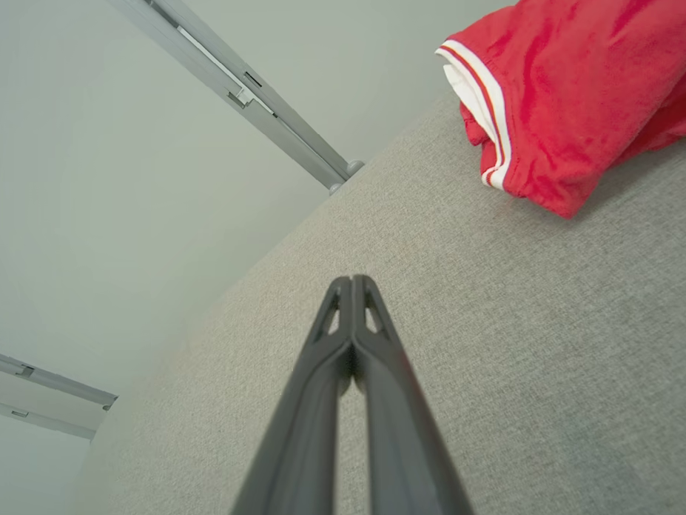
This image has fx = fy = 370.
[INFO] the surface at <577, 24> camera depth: 19 cm
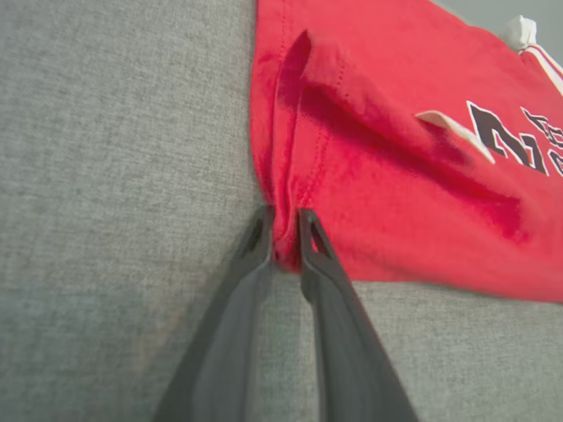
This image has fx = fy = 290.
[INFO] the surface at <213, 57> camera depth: 11 cm
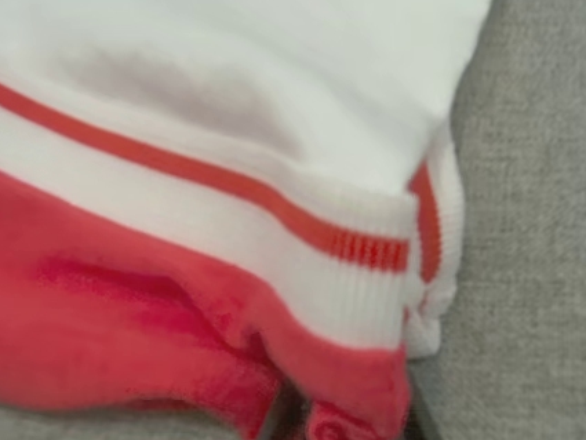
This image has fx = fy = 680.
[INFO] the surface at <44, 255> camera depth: 11 cm
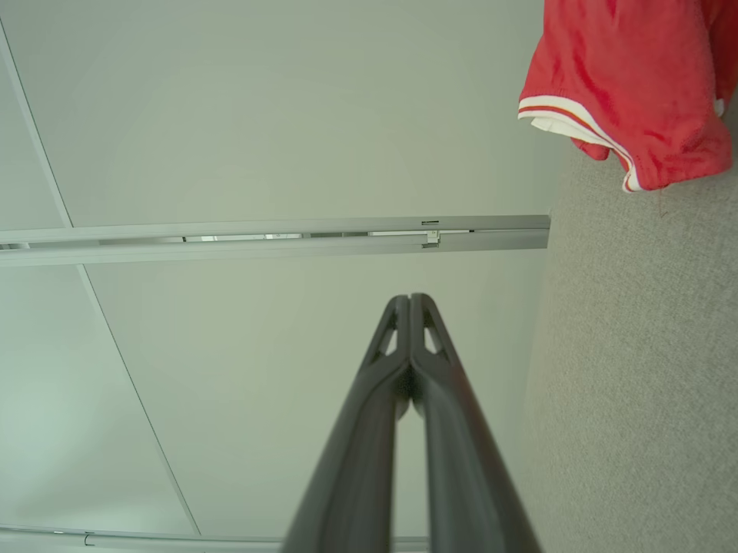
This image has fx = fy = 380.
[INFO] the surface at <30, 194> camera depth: 55 cm
